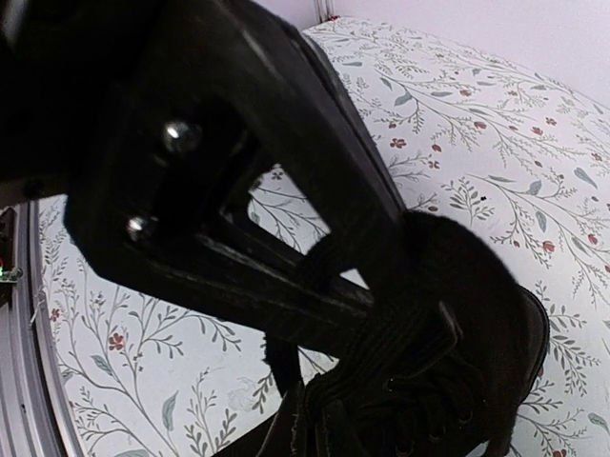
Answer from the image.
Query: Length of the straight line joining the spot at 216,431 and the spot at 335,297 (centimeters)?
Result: Straight line: 16.3 centimetres.
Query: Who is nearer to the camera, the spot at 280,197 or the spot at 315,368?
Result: The spot at 315,368, by the look of it.
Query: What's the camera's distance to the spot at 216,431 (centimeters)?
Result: The depth is 16.8 centimetres.
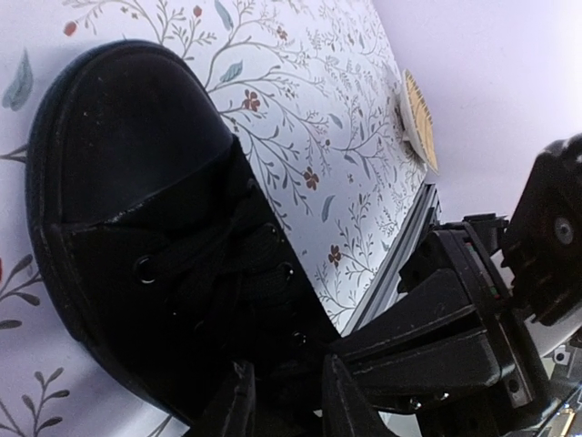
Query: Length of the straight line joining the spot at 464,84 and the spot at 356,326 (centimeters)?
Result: Straight line: 56.4 centimetres.
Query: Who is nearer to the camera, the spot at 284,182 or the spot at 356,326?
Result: The spot at 284,182, by the look of it.
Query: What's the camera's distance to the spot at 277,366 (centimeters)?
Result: The depth is 10.8 centimetres.
